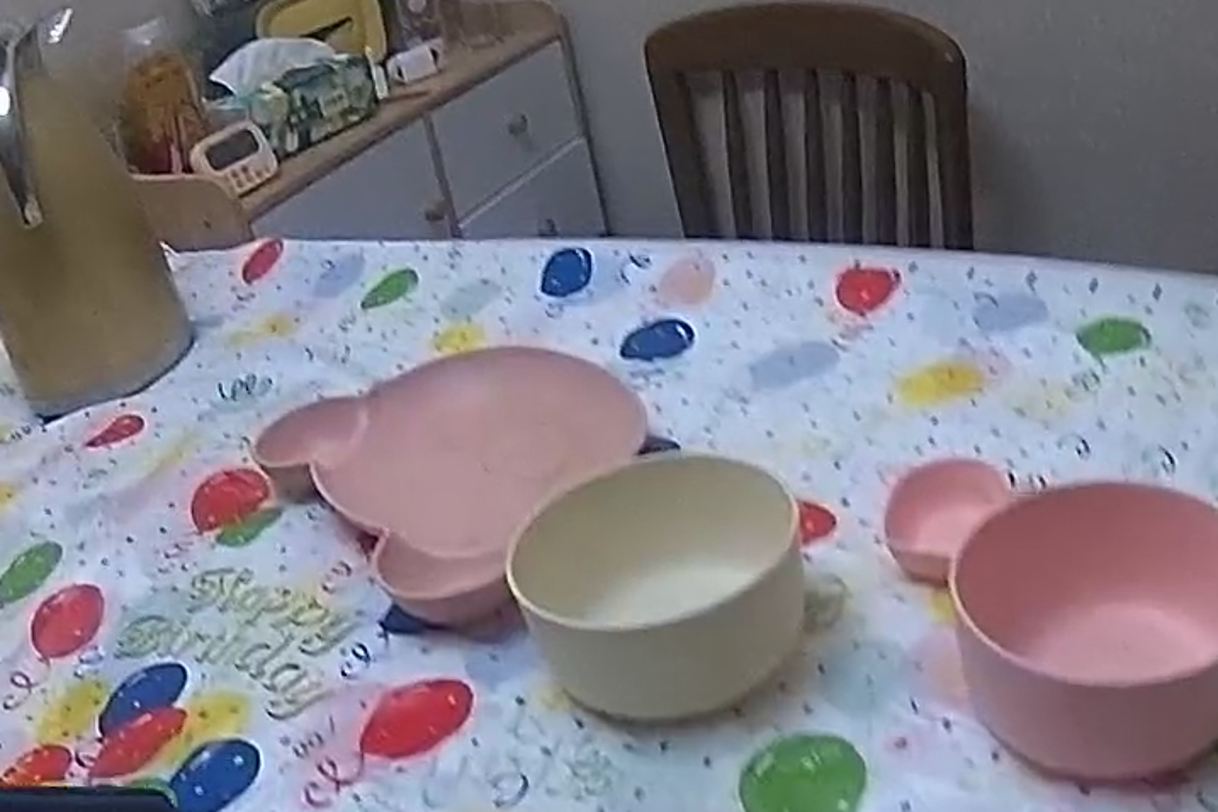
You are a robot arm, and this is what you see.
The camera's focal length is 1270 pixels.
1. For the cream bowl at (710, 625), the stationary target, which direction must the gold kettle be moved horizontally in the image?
right
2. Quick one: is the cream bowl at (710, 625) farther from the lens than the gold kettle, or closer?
closer
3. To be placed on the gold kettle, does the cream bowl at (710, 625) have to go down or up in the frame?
up
